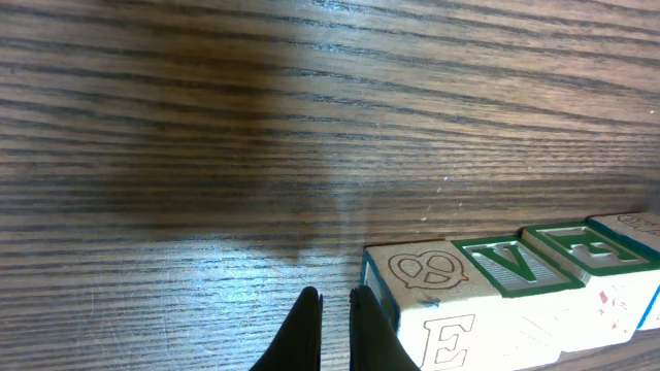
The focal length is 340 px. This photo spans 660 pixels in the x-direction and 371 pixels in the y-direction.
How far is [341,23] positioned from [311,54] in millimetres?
10

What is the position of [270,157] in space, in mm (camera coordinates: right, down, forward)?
(-17, -8, 91)

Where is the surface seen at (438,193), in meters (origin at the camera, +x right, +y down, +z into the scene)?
(0.035, 0.002, 0.108)

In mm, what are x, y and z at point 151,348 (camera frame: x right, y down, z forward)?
(-58, 52, 106)

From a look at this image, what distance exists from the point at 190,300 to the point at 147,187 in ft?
0.13

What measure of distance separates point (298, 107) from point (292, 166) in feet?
0.05

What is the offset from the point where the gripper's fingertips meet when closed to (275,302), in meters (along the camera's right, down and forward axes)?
(-0.017, 0.005, 0.015)

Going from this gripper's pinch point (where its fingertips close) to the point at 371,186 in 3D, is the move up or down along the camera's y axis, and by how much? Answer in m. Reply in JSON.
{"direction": "up", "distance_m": 0.034}

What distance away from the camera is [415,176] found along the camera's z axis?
0.341 ft

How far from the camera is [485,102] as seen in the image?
0.10 m

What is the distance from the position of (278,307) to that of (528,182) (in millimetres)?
95

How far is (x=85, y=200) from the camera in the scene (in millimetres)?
85

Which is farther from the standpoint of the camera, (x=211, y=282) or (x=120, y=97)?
(x=211, y=282)

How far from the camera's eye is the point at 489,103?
100mm

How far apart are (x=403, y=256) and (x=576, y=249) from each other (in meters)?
0.06

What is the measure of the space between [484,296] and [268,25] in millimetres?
88

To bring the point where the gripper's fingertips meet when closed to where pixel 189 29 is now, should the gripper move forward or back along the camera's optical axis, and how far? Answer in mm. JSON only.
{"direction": "back", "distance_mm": 20}

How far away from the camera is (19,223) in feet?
0.27

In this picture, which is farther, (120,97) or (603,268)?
(603,268)

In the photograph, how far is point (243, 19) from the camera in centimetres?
7.7

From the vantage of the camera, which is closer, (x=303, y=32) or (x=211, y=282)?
(x=303, y=32)

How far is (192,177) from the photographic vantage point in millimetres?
89

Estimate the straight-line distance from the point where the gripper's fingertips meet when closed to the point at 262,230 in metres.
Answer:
0.03

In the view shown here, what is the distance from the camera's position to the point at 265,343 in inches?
4.58

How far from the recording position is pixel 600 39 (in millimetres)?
100
